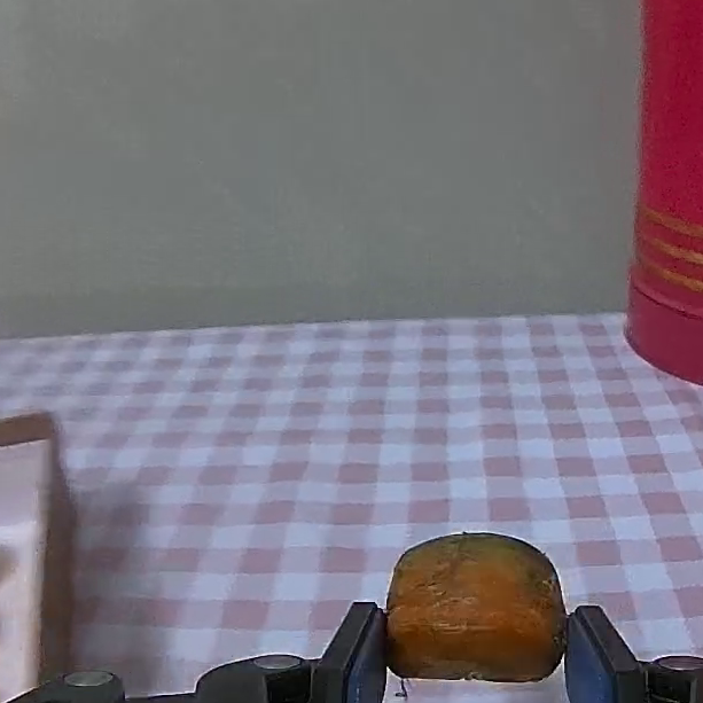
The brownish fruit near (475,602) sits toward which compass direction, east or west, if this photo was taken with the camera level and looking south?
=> west
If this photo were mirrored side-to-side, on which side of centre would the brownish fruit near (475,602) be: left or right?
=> left
